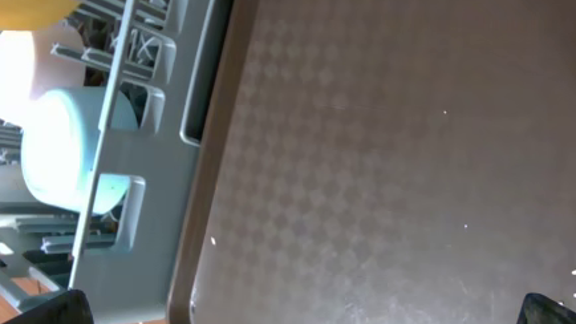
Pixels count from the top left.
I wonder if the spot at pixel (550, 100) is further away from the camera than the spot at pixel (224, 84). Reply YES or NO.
NO
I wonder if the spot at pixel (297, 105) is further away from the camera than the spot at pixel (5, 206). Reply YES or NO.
NO
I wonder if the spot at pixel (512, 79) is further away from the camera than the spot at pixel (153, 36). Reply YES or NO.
NO
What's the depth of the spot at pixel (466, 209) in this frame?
25.3 centimeters
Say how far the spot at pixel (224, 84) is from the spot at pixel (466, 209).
21.8 centimeters
